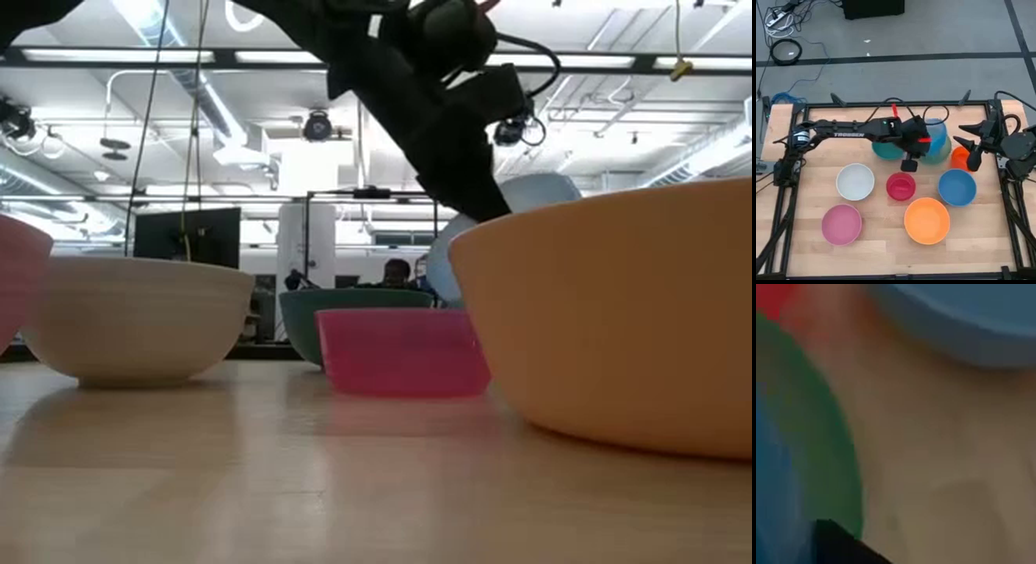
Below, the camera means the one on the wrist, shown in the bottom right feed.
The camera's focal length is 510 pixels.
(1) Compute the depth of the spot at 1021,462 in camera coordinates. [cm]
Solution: Around 24.8 centimeters.
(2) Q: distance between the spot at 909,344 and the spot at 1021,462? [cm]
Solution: Estimated: 7.7 centimeters.
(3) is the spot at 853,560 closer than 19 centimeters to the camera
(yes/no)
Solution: yes
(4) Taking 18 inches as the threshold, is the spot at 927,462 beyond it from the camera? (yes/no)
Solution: no
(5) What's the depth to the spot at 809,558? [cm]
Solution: It's roughly 8.7 centimeters from the lens.
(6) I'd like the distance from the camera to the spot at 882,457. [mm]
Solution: Somewhere near 241 millimeters.
